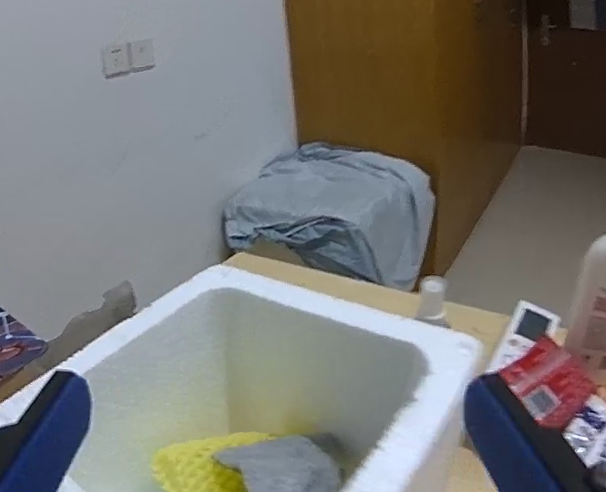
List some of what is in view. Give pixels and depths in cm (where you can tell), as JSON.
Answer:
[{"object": "grey cloth", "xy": [295, 482], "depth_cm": 22.0}, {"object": "remote", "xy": [526, 328], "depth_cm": 43.4}, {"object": "yellow mesh sponge", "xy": [198, 478]}]

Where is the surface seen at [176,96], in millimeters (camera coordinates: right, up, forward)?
(-371, 443, 1318)

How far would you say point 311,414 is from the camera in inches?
11.03

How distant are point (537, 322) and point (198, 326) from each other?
34.7 centimetres

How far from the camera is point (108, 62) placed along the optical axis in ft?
3.591

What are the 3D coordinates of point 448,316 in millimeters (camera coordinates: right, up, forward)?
(159, -77, 498)

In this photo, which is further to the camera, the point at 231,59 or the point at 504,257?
the point at 504,257

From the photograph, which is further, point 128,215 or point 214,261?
point 214,261

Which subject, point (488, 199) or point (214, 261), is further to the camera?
point (488, 199)

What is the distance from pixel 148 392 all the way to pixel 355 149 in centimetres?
161.5

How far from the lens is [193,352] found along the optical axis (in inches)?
10.85

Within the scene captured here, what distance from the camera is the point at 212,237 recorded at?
157.5 centimetres

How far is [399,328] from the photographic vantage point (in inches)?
9.01

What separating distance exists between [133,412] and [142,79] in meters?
1.156

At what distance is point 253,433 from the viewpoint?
29.1cm

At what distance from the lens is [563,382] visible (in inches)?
12.89

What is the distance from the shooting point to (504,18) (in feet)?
8.133

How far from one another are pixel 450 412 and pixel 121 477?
193 mm
